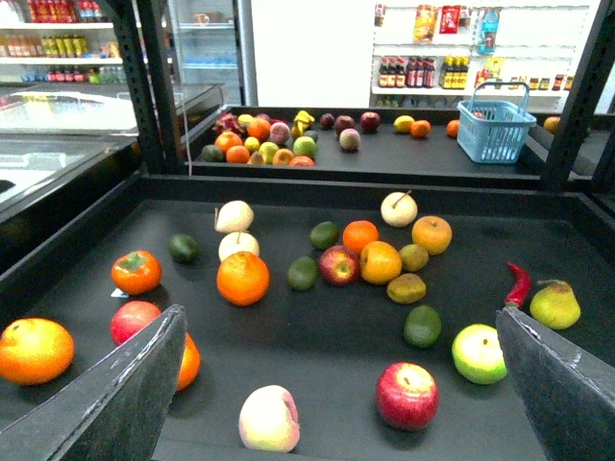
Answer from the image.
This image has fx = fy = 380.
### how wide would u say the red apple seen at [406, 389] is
8.1 centimetres

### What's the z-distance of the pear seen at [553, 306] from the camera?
67.0 centimetres from the camera.

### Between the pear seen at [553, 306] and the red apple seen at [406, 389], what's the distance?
Just about 36.0 centimetres.

